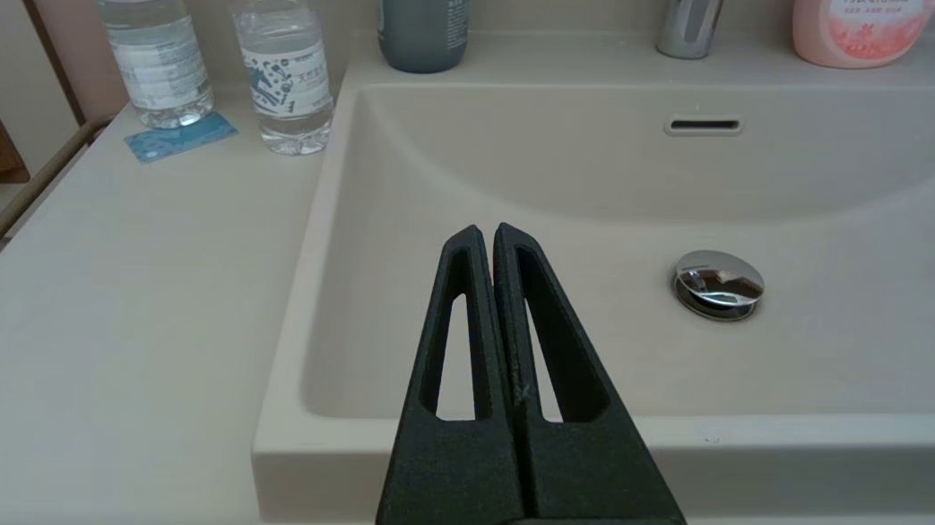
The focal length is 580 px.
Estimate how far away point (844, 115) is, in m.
0.474
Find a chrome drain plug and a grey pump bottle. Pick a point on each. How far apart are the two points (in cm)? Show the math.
Chrome drain plug: pixel (716, 284), depth ≈ 44.7 cm
Grey pump bottle: pixel (413, 36), depth ≈ 45.4 cm
Offset in the image plane ≈ 30.4 cm
Depth offset = 45.4 − 44.7 = 0.7 cm
Distance = √(offset in the image plane² + depth offset²) = √(30.4² + 0.7²) = 30.4 cm
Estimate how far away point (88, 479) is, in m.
0.271
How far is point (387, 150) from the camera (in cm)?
46.4
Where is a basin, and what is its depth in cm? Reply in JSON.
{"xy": [764, 394], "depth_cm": 38.3}
